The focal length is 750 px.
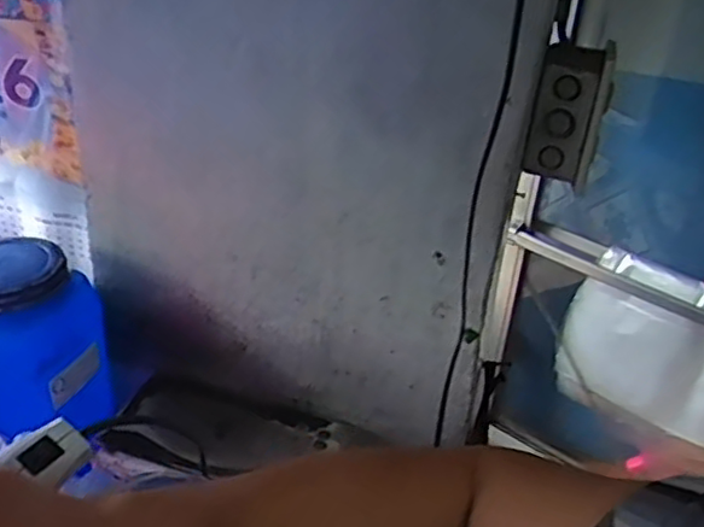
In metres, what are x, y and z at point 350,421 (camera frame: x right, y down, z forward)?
(-0.001, 0.174, 0.822)

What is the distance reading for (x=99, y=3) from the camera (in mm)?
657

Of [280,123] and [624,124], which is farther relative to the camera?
[624,124]

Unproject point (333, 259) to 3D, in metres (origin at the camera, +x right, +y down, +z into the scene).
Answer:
(-0.018, -0.004, 0.727)

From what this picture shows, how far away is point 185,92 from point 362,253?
0.223 m

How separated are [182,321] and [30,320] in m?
0.158

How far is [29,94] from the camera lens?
2.641ft

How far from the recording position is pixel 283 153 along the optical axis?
691mm

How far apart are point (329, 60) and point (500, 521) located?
1.321ft

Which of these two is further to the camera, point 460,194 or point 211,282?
point 211,282

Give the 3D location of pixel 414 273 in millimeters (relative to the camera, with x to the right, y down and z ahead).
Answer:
(59, 9, 706)

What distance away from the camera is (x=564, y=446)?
202.9cm

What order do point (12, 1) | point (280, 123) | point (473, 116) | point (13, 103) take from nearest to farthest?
point (473, 116), point (280, 123), point (12, 1), point (13, 103)

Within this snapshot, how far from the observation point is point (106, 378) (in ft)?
2.804

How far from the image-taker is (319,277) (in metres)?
0.742

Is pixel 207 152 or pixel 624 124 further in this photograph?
pixel 624 124

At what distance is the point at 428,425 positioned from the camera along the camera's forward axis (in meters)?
0.794

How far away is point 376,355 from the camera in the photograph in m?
0.765

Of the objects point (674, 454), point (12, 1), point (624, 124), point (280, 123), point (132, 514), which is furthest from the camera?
point (624, 124)

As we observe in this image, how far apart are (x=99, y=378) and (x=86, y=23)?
1.277 feet

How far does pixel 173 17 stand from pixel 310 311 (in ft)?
1.019

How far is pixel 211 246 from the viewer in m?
0.760

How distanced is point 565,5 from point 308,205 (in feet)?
0.931
